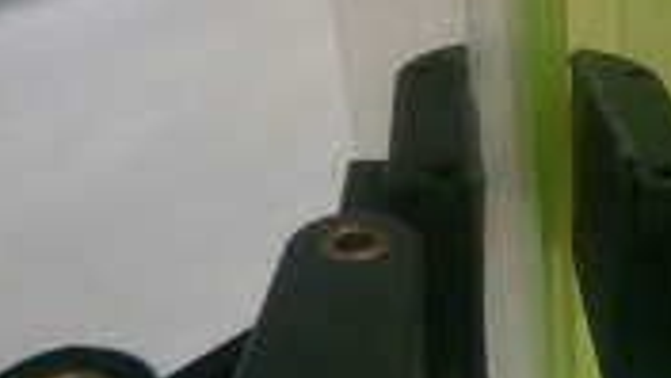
<question>Say whether point (x=447, y=116) is located less than 7cm from the camera that shot this. Return a boolean.</question>
<answer>False</answer>
<question>How far off is the container wall @ (x=524, y=158) from whoever took this picture? Reply in plain English.</question>
<answer>Measured from the camera, the container wall @ (x=524, y=158) is 10.2cm away.</answer>
<question>Is point (x=245, y=357) out past 4.4cm from the camera? Return a boolean.</question>
<answer>True</answer>
<question>please estimate depth for point (x=249, y=181)
Reply in plain English.</question>
<answer>The range from the camera to point (x=249, y=181) is 20.9cm.</answer>
<question>Estimate the distance that separates the container wall @ (x=524, y=158) and point (x=245, y=357). Reply in plain English.</question>
<answer>Taking depth into account, the container wall @ (x=524, y=158) and point (x=245, y=357) are 5.1cm apart.</answer>
<question>From this vantage point, how far off is point (x=642, y=360)? Reply in plain English.</question>
<answer>From where the picture was taken, point (x=642, y=360) is about 8.5cm away.</answer>
<question>How far from the camera would you say point (x=333, y=318) is? Reply in plain English.</question>
<answer>The distance between the lens and point (x=333, y=318) is 6.7cm.</answer>
<question>How much distance separates the camera from point (x=630, y=196)? Reply in plain English.</question>
<answer>The camera sees point (x=630, y=196) at a depth of 8.0cm.</answer>
